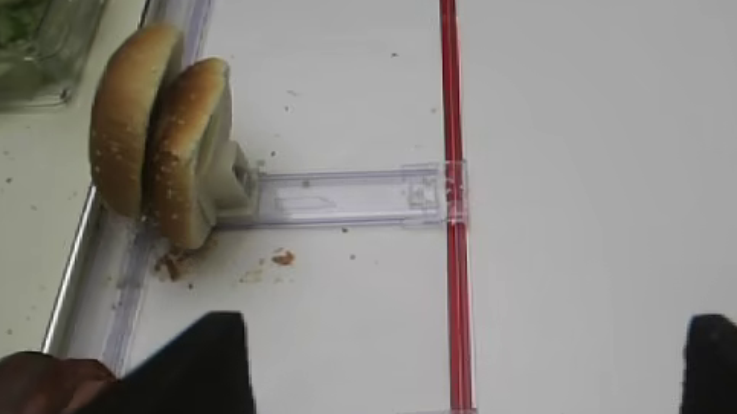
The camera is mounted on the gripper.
remaining end effector advance to the red strip? 9 in.
